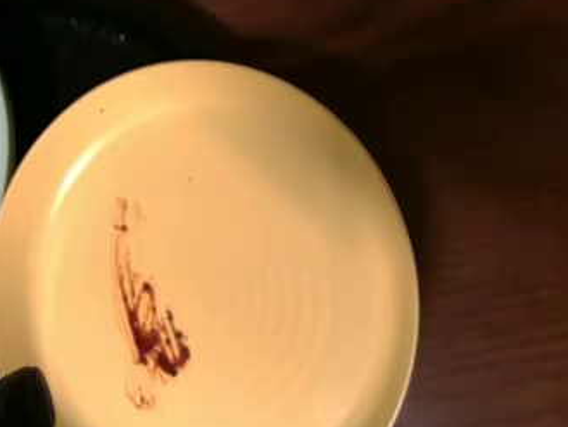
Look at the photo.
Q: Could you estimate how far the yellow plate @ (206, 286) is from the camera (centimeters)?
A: Roughly 24cm.
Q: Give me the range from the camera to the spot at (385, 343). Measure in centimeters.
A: Roughly 21cm.
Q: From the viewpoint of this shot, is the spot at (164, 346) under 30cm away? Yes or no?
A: Yes.
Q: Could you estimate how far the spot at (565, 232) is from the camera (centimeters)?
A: Roughly 21cm.
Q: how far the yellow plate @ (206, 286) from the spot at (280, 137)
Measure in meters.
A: Roughly 0.07m.
